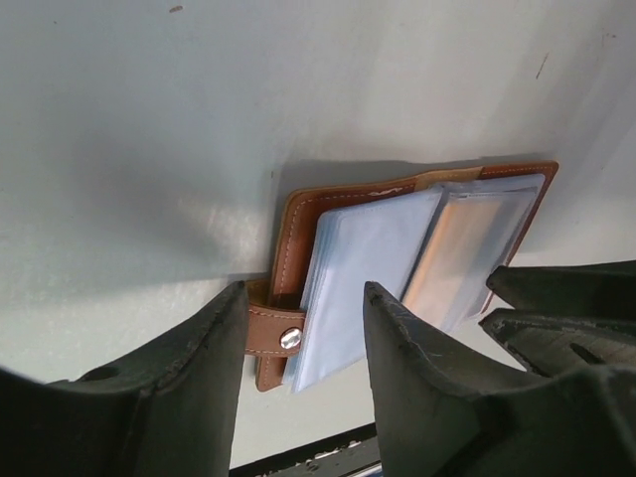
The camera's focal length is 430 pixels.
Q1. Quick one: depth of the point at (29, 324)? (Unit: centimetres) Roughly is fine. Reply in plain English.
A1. The camera is separated from the point at (29, 324) by 13 centimeters.

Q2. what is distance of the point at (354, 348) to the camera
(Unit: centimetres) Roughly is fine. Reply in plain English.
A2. The camera depth at the point at (354, 348) is 20 centimeters.

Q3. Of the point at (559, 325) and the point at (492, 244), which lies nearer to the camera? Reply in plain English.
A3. In this photo, of the point at (559, 325) and the point at (492, 244), the one closer to the camera is the point at (559, 325).

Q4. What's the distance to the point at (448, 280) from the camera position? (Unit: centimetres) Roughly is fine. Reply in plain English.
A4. The camera sees the point at (448, 280) at a depth of 22 centimeters.

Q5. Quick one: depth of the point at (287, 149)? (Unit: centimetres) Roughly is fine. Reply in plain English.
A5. In camera coordinates, the point at (287, 149) has a depth of 14 centimeters.

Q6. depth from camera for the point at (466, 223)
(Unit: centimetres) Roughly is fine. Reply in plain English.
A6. Relative to the camera, the point at (466, 223) sits at a depth of 20 centimeters.

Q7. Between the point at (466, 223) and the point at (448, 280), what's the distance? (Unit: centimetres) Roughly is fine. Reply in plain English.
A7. The actual distance between the point at (466, 223) and the point at (448, 280) is close to 4 centimeters.

